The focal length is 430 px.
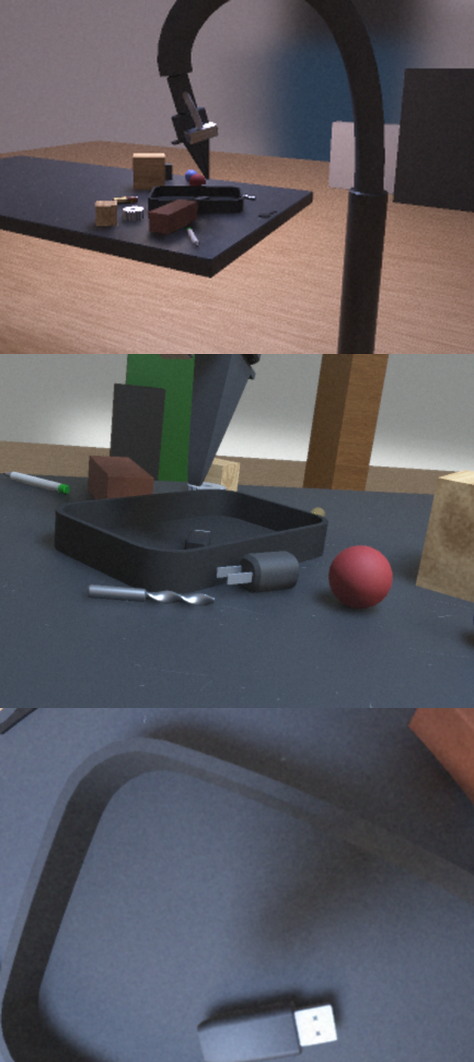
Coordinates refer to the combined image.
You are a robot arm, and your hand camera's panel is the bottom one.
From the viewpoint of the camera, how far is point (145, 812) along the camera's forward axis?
14.9 cm

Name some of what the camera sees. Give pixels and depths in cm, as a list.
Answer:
- USB stick (264, 1032): 13.1 cm
- tray (302, 923): 13.9 cm

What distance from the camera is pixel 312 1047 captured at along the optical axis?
5.44 inches

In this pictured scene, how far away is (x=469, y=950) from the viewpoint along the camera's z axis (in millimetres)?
129

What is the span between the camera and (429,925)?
132mm

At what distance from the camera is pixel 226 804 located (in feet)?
0.472

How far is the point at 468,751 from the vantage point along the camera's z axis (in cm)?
11.1
